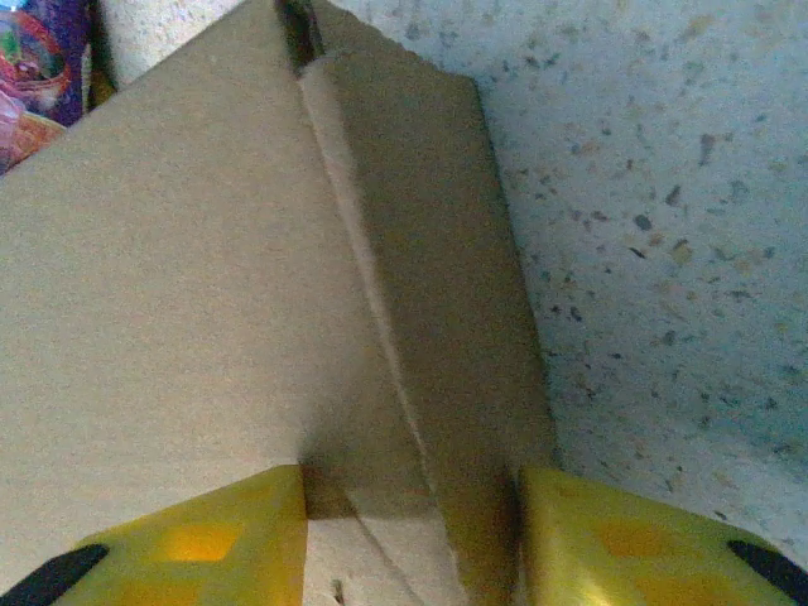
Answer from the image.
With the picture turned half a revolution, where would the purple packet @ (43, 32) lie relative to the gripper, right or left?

right

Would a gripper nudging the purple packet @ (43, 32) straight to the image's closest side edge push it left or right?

left

